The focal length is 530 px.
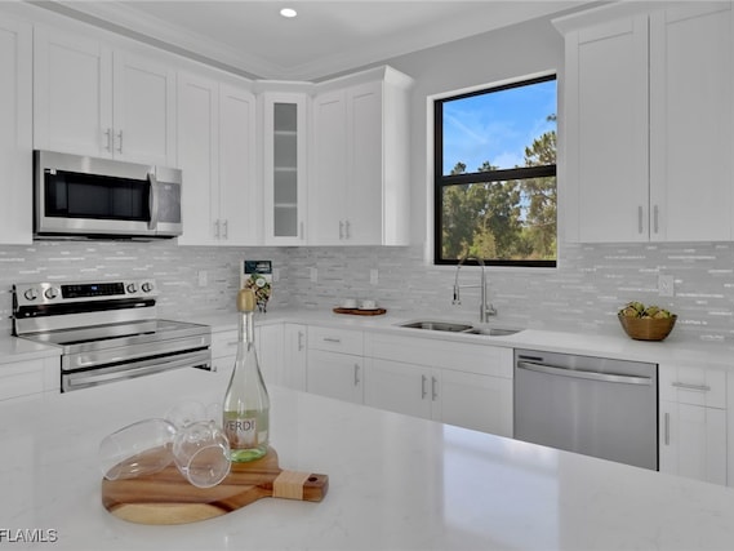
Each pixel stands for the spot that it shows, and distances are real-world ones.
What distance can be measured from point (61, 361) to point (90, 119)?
4.39ft

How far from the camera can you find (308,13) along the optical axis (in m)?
3.36

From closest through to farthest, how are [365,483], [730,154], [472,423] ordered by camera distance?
[365,483]
[730,154]
[472,423]

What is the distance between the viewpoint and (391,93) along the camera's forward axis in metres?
3.62

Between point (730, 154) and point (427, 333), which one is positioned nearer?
point (730, 154)

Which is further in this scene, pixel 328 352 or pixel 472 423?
pixel 328 352

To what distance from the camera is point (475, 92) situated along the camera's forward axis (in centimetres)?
357

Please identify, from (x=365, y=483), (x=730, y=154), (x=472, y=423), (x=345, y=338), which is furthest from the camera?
(x=345, y=338)

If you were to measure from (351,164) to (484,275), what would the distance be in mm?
1221

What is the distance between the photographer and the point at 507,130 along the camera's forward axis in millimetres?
3467

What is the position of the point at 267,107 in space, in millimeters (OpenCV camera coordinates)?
(-720, -1220, 3850)

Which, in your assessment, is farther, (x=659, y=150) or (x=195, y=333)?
(x=195, y=333)

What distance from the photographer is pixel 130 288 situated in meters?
3.43

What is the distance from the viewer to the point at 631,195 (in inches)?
102

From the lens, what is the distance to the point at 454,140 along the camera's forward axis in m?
3.71

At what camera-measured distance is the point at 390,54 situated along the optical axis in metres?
3.87

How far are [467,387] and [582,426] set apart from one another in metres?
0.61

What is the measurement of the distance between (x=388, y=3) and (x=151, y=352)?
8.17 ft

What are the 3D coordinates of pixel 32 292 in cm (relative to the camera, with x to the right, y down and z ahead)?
(-186, 9, 298)

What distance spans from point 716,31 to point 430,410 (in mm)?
2337

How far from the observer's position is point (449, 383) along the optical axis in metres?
2.90

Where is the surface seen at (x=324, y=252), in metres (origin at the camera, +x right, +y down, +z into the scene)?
(-0.35, -0.19, 4.36)

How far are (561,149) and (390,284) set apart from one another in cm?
152
